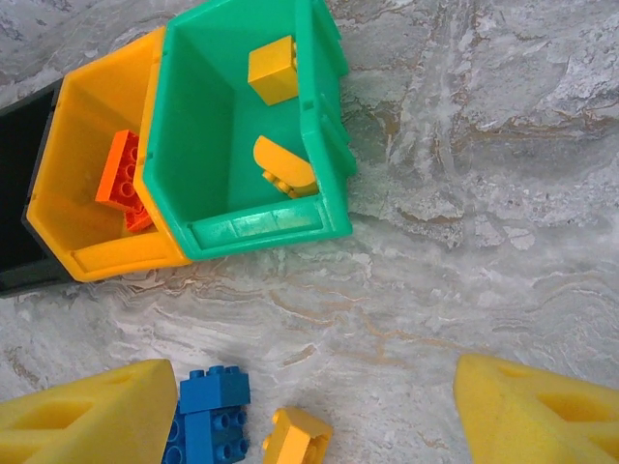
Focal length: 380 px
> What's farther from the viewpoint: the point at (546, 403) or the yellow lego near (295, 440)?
The yellow lego near (295, 440) is the farther one.
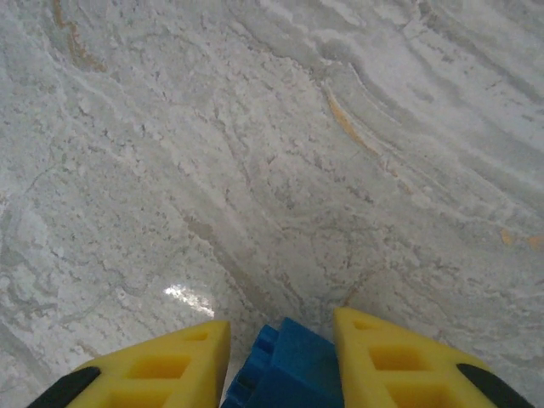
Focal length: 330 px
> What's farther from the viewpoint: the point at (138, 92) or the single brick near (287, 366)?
The point at (138, 92) is the farther one.
